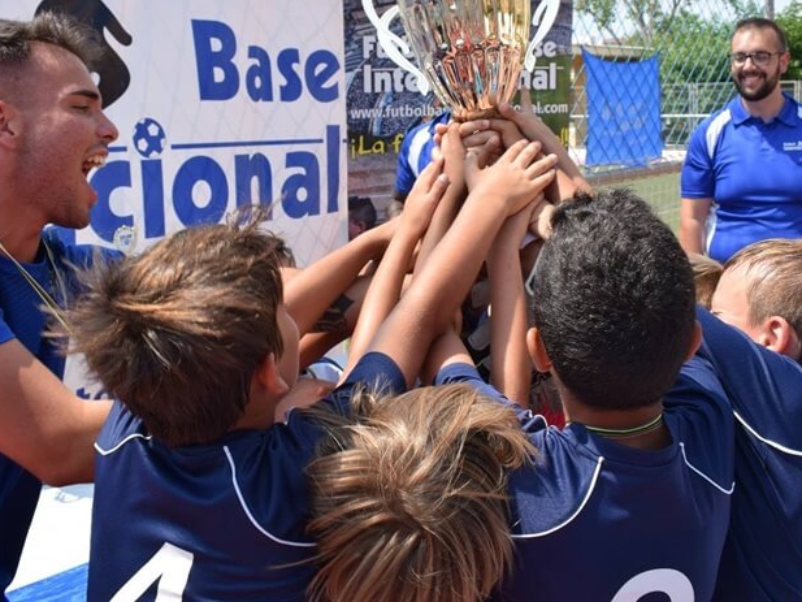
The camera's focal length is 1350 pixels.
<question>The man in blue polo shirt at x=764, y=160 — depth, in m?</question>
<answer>Around 4.120 m.</answer>
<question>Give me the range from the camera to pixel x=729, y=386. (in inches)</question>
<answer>Around 79.4 in.</answer>
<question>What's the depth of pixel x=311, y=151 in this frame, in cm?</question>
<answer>Around 375.5 cm.</answer>
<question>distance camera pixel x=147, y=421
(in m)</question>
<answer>Around 1.809 m.</answer>
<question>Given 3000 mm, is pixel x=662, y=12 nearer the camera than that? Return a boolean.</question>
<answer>False</answer>
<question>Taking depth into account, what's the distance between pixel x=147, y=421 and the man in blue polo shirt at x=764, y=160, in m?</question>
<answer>Around 2.779 m.</answer>
